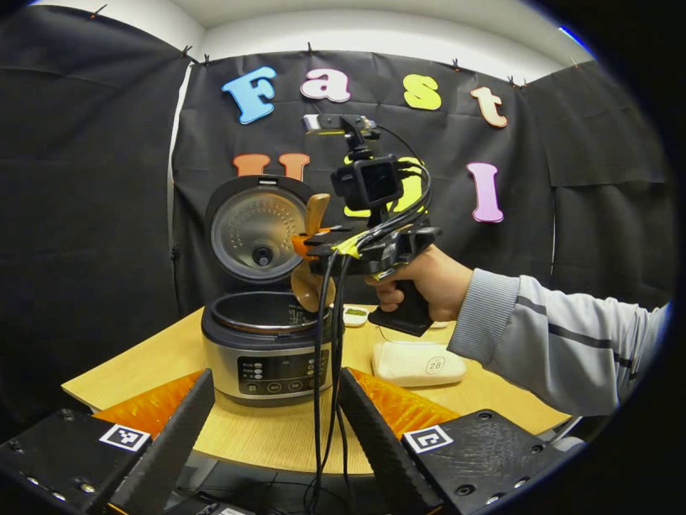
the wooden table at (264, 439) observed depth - 0.264 metres
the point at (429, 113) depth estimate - 1.008 metres
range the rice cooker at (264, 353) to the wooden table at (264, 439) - 0.142 metres
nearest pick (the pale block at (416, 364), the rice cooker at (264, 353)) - the rice cooker
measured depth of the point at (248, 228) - 0.476 metres
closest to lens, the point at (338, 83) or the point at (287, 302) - the point at (287, 302)
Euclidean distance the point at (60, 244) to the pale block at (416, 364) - 1.034 metres
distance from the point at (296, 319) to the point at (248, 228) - 0.224 metres
